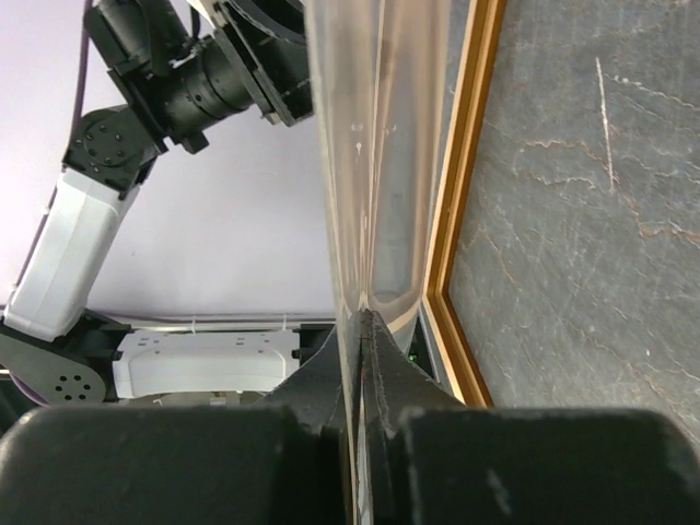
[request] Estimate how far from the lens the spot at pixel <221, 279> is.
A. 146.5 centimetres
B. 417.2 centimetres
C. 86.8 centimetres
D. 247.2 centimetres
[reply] C. 86.8 centimetres
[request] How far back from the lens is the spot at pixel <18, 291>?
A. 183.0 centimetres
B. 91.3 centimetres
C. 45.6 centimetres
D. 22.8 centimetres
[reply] C. 45.6 centimetres
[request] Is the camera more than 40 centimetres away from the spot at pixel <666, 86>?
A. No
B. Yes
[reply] A. No
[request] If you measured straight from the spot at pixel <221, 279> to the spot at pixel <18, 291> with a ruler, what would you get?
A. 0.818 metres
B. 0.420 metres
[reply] B. 0.420 metres
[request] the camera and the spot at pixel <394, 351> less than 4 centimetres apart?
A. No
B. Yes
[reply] A. No
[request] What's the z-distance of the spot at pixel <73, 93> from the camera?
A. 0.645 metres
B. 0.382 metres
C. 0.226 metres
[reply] A. 0.645 metres
